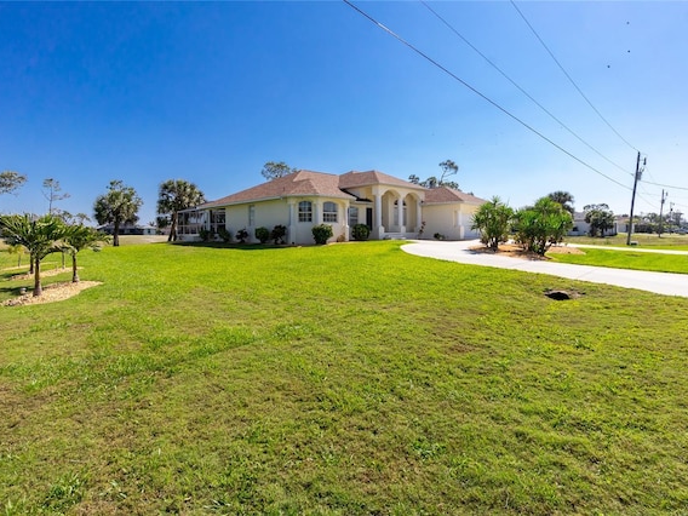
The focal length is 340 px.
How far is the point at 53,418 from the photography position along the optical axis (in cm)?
373

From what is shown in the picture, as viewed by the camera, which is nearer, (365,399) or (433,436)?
(433,436)

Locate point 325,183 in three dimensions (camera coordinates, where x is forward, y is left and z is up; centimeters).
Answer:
(2775, 153, 605)

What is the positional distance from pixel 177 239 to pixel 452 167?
48.2 metres

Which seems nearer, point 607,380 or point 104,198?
point 607,380

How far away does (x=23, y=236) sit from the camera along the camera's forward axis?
956 centimetres

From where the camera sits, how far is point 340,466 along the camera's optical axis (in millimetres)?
3030

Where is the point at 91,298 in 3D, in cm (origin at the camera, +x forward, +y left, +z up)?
(938, 697, -112)

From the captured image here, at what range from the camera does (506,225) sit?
18.8 meters

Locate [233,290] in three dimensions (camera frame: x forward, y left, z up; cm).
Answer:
(973, 316, -91)

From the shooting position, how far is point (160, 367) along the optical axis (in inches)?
192

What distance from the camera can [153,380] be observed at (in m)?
4.52

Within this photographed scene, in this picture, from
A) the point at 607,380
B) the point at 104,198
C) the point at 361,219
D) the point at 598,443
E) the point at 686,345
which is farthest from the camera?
the point at 104,198

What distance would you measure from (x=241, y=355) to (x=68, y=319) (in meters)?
4.97

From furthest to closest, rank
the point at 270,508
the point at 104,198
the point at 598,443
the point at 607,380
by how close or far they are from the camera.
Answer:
the point at 104,198
the point at 607,380
the point at 598,443
the point at 270,508

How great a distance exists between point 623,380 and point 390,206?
85.1 ft

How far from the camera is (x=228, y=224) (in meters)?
29.9

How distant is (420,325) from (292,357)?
2.50 m

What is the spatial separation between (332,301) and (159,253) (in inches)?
710

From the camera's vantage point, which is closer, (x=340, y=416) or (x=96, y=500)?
(x=96, y=500)

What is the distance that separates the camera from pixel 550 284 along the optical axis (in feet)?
29.4

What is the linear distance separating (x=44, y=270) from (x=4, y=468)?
16181 mm

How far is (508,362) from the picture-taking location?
4847 millimetres
